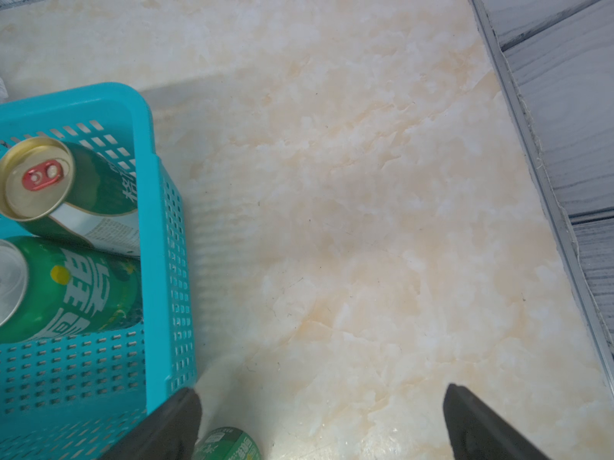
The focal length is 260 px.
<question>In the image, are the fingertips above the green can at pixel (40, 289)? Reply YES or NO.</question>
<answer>NO</answer>
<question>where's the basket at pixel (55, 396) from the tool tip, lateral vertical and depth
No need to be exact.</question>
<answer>258mm left; 144mm down; 94mm forward</answer>
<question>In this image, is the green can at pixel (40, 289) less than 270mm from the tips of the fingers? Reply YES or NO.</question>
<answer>YES</answer>
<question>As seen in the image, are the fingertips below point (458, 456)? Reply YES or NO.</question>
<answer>NO</answer>
